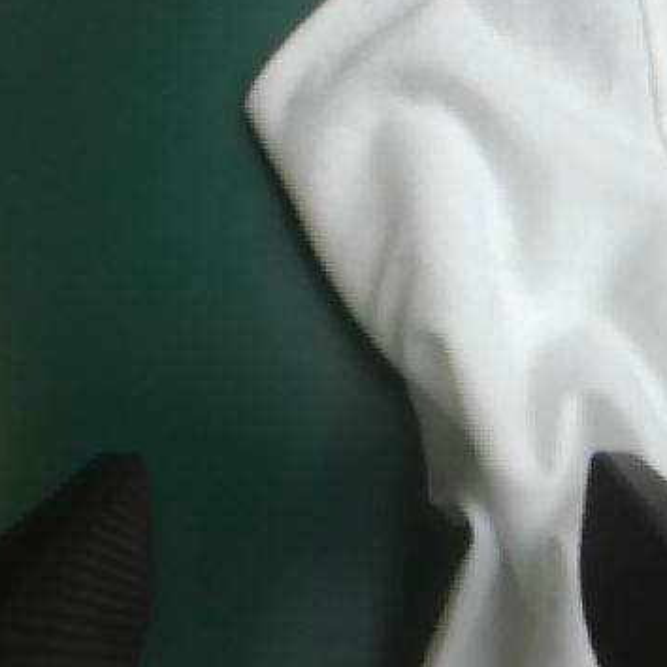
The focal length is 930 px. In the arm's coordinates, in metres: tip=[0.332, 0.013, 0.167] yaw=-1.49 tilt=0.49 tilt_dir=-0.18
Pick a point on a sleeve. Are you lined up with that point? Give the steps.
Sleeve: pixel (458, 127)
Where the gripper would land: (325, 463)
Offset right in the picture ≈ 0.028 m
Offset up in the picture ≈ 0.068 m
Picture right, in the arm's axes = (cos(yaw), sin(yaw)) = (cos(-1.49), sin(-1.49)) = (0.081, -0.997)
Picture up, in the arm's axes = (-sin(yaw), cos(yaw)) = (0.997, 0.081)
Move = offset right × picture right + offset up × picture up = 0.028 × (0.081, -0.997) + 0.068 × (0.997, 0.081) = (0.070, -0.022) m
New position = tip + move = (0.332, 0.013) + (0.070, -0.022) = (0.402, -0.009) m
Distance to move = √(0.070² + (-0.022)²) = 0.073 m
Lined up (within 0.02 m)? 0.073 ≥ 0.02, so no
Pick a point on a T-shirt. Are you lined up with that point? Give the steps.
T-shirt: pixel (622, 146)
Where the gripper would land: (325, 463)
Offset right in the picture ≈ 0.063 m
Offset up in the picture ≈ 0.065 m
Picture right, in the arm's axes = (cos(yaw), sin(yaw)) = (cos(-1.49), sin(-1.49)) = (0.081, -0.997)
Picture up, in the arm's axes = (-sin(yaw), cos(yaw)) = (0.997, 0.081)
Move = offset right × picture right + offset up × picture up = 0.063 × (0.081, -0.997) + 0.065 × (0.997, 0.081) = (0.070, -0.058) m
New position = tip + move = (0.332, 0.013) + (0.070, -0.058) = (0.402, -0.045) m
Distance to move = √(0.070² + (-0.058)²) = 0.091 m
Lined up (within 0.02 m)? 0.091 ≥ 0.02, so no
